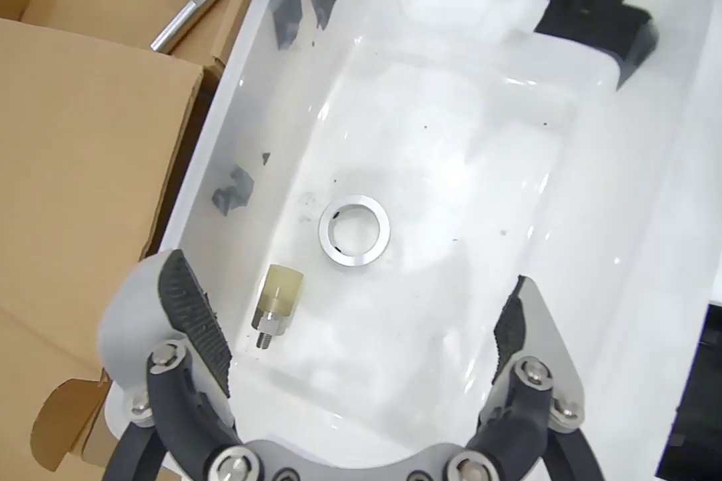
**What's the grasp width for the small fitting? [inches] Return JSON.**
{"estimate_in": 1.0}

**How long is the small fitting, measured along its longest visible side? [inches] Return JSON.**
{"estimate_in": 2.3}

